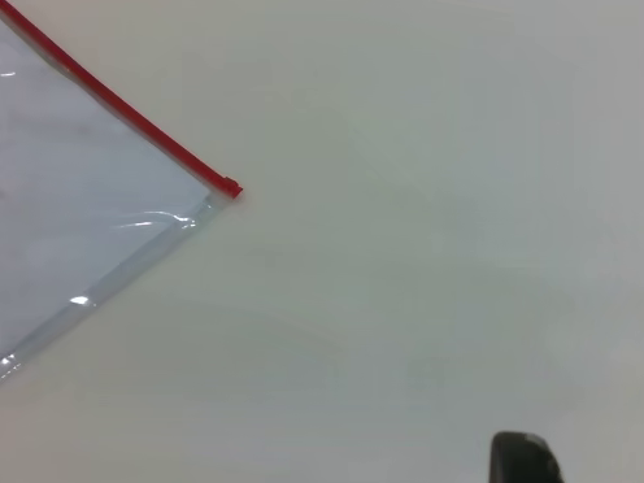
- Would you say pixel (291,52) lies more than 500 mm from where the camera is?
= yes
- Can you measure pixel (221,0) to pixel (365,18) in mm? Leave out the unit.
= 118
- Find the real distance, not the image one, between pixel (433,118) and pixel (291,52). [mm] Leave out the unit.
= 125
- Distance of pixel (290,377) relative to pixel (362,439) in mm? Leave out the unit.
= 58
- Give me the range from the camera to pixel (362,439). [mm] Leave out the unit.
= 452
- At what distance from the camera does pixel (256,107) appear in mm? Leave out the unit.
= 589
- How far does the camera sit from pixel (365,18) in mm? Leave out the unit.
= 644
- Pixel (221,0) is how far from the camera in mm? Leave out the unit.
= 653
